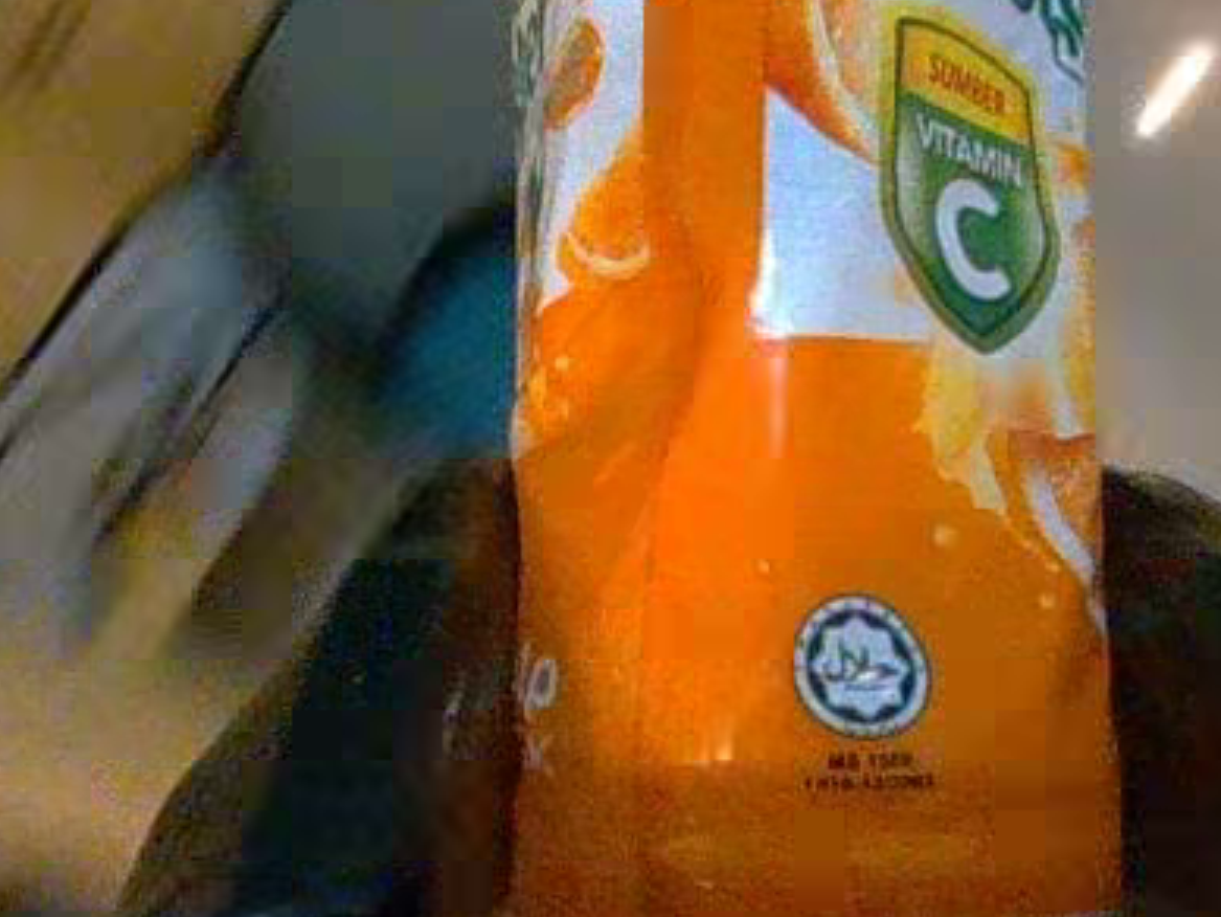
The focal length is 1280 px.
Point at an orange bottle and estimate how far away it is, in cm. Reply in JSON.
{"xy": [805, 328], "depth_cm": 8.1}
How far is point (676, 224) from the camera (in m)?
0.085
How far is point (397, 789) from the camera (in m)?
0.062
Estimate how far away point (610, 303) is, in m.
0.085
